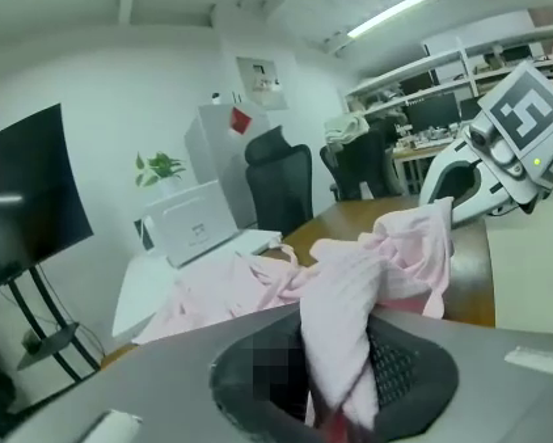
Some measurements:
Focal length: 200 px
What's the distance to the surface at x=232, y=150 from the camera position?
Around 125.1 cm.

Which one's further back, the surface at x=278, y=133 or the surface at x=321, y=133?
The surface at x=321, y=133, by depth.

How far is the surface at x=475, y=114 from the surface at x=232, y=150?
Best guess: 232.7 cm.

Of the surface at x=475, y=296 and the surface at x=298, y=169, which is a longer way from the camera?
My answer is the surface at x=298, y=169.

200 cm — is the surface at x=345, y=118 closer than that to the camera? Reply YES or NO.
YES

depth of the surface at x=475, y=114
Somewhere near 117.8 cm.

